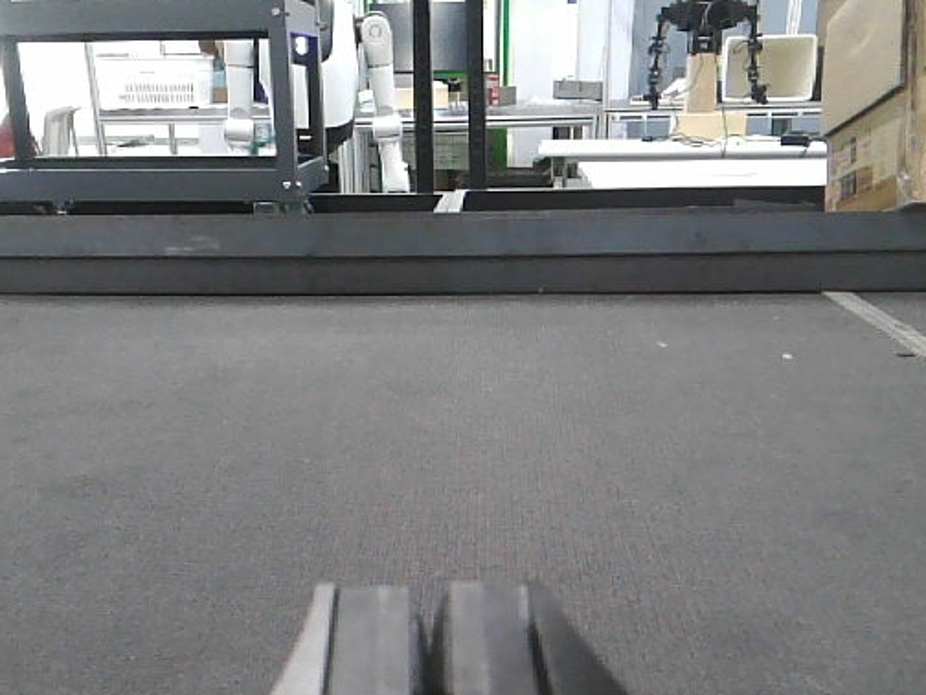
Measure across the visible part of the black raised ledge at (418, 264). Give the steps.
True span ≈ 8.0 cm
Edge pixels: (418, 214), (419, 295)
Span in pixels = sqrt((419 - 418)^2 + (295 - 214)^2) = 81 px
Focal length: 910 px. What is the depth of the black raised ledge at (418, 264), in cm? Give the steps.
Distance = focal length * true span / span in pixels = 910 * 8.0 / 81 = 89.9 cm
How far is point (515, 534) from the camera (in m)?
0.450
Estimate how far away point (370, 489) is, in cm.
50.2
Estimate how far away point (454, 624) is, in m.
0.100
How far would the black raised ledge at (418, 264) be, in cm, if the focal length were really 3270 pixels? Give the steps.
Distance = focal length * true span / span in pixels = 3270 * 8.0 / 81 = 323.0 cm
